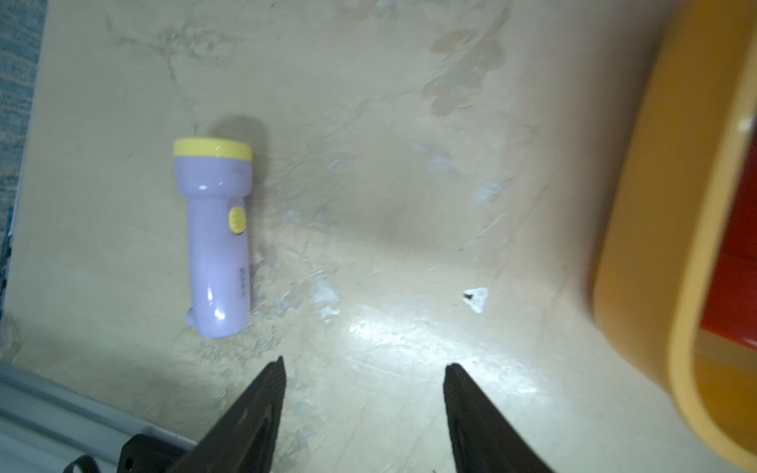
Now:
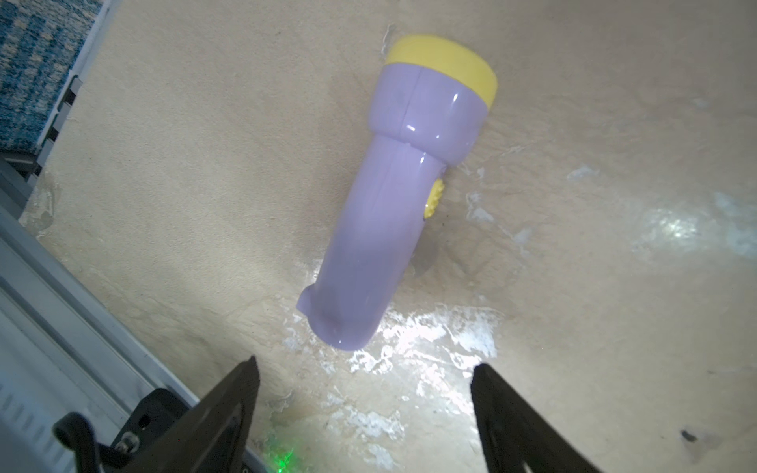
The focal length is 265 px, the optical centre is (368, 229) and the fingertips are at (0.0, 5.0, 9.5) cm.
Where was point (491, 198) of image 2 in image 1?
[293, 201]
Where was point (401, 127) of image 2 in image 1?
[196, 190]
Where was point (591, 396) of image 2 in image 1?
[404, 298]
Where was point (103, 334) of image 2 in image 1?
[80, 413]
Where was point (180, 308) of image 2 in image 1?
[130, 366]
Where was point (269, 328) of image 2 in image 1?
[193, 351]
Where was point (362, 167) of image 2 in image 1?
[190, 219]
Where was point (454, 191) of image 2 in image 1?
[270, 206]
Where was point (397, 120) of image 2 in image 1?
[189, 187]
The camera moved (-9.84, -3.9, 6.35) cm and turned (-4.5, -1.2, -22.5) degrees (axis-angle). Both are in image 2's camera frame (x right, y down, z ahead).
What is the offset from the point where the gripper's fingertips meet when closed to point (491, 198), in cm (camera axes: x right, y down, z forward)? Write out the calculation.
Same point in image 1: (293, 201)
Lens distortion: small
Without the rotation = (293, 201) rotated by (4.5, 1.2, 22.5) degrees = (318, 155)
Disparity in x = 318 - 491 = -173 px
Pixels from centre = 318 - 368 = -50 px
Depth = (focal length * move right - pixels from centre * move ahead) / disparity = (265 * (-9.84) - (-50) * 6.35) / (-173) = (-2607.6 - (-317.5)) / (-173) = -2290.1 / (-173) = 13.2 cm
Right of the camera = (x - centre x) * depth / focal length = (491 - 368) * 13.2 / 265 = 6.1 cm
Down from the camera = (y - centre y) * depth / focal length = (198 - 229) * 13.2 / 265 = -1.5 cm
Offset = (right, down, depth) - fingertips = (6.1, -1.5, 13.2) - (0.0, 5.0, 9.5) = (6.1, -6.5, 3.7) cm
Between the fingers? no
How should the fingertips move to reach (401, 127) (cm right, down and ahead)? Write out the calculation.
Same point in image 1: (196, 190)
Lens distortion: small
Without the rotation = (196, 190) rotated by (4.5, 1.2, 22.5) degrees = (232, 107)
Disparity in x = 232 - 401 = -169 px
Pixels from centre = 232 - 368 = -136 px
Depth = (focal length * move right - pixels from centre * move ahead) / disparity = (265 * (-9.84) - (-136) * 6.35) / (-169) = (-2607.6 - (-863.6)) / (-169) = -1744 / (-169) = 10.3 cm
Right of the camera ≈ 1.3 cm
Down from the camera ≈ -3.8 cm
Offset = (right, down, depth) - fingertips = (1.3, -3.8, 10.3) - (0.0, 5.0, 9.5) = (1.3, -8.8, 0.8) cm
Between the fingers? no
